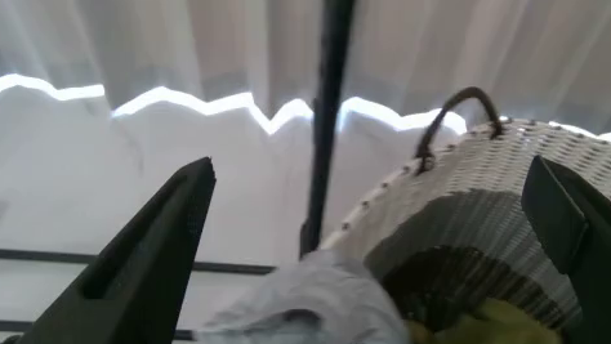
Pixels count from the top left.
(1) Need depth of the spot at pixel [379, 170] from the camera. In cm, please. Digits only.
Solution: 111
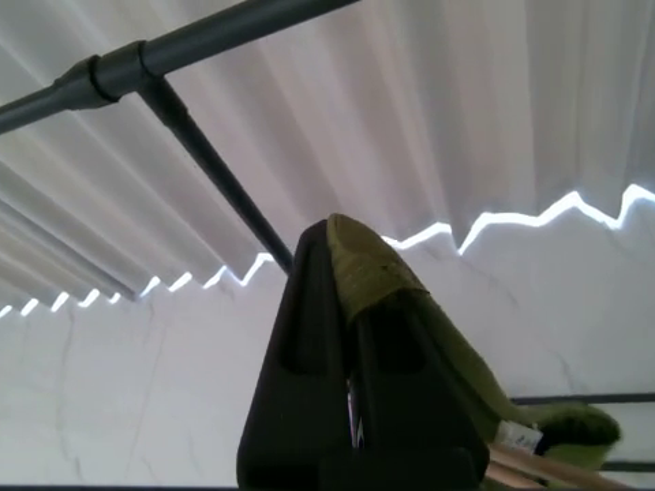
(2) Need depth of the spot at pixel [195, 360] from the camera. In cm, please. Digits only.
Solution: 156
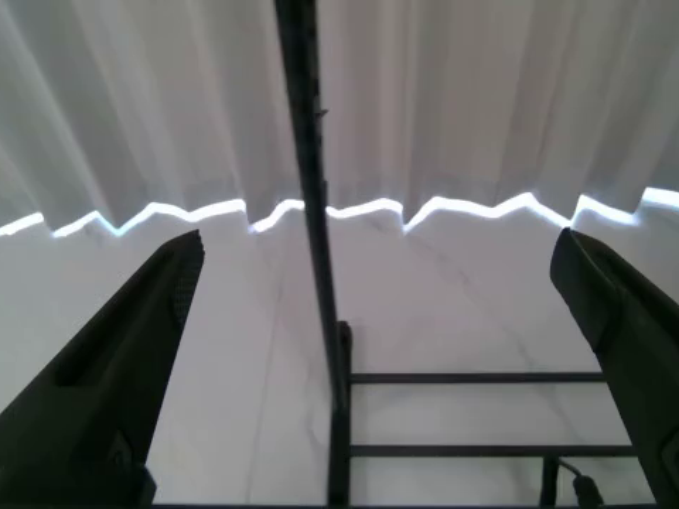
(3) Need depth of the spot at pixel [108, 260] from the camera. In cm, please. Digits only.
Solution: 120
